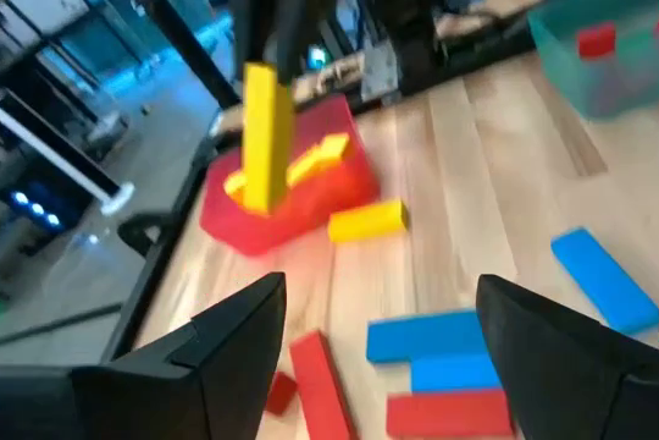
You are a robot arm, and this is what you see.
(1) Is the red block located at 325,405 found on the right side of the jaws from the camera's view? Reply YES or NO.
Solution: NO
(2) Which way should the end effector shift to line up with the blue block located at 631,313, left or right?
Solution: right
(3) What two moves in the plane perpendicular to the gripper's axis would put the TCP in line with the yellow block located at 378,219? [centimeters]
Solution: right by 1.7 centimeters, down by 6.7 centimeters
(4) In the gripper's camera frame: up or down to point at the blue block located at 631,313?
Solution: down
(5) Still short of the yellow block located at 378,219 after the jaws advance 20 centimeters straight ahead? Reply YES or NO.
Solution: YES
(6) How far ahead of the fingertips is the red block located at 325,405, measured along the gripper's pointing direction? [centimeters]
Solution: 12.1 centimeters
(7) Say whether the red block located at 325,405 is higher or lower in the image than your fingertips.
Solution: lower
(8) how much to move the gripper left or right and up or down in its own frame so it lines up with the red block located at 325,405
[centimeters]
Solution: left by 2.7 centimeters, down by 15.9 centimeters
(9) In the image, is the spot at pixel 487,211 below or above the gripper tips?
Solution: above
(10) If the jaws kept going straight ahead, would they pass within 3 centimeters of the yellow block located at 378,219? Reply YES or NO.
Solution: NO
